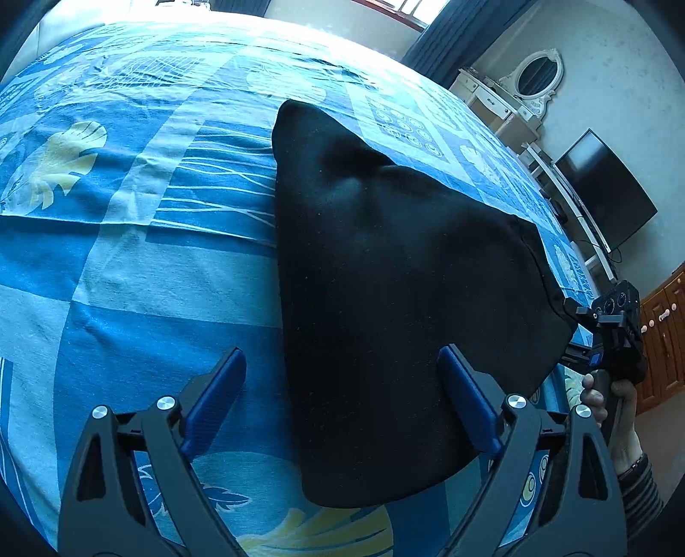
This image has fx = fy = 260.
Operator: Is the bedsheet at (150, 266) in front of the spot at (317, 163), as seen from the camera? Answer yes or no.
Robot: Yes
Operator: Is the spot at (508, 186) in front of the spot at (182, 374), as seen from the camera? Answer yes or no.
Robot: No
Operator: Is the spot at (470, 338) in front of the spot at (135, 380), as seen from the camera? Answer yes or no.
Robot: No
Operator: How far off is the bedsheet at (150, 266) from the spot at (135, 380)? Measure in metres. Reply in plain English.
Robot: They're about 0.064 meters apart.
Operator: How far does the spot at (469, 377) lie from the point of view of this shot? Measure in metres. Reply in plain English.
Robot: I'd estimate 0.093 meters.
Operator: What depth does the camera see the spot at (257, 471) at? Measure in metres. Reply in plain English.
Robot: Looks like 0.093 meters.
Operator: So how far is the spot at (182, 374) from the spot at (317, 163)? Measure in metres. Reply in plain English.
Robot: Roughly 0.157 meters.
